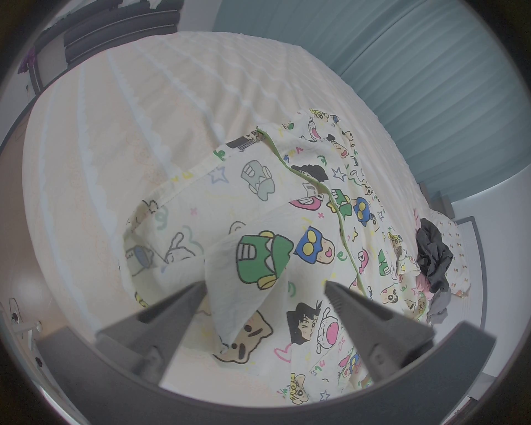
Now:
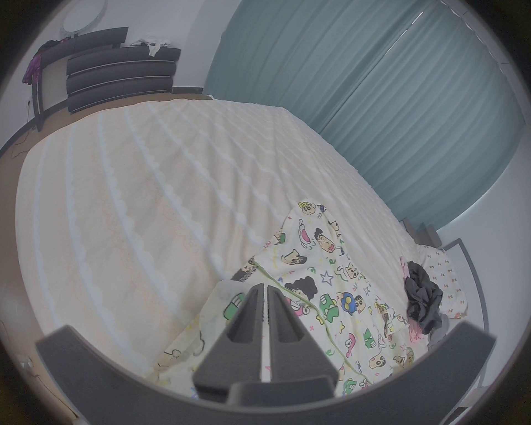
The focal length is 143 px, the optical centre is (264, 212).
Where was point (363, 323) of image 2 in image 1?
[377, 242]
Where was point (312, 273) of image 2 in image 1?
[323, 164]
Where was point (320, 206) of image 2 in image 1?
[333, 116]
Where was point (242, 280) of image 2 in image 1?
[243, 146]
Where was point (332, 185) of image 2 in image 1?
[348, 113]
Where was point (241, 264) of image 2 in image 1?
[243, 134]
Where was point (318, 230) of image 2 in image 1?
[330, 136]
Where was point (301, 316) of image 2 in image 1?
[309, 197]
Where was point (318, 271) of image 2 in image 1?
[329, 165]
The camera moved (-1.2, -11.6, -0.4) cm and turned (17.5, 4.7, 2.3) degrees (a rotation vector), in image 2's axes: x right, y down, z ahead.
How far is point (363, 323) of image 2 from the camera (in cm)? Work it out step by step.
Match in image 1: (377, 242)
Lens distortion: too large to triangulate
Depth ≈ 21.1 cm
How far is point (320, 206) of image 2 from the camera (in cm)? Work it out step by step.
Match in image 1: (333, 116)
Lens distortion: too large to triangulate
Depth ≈ 34.2 cm
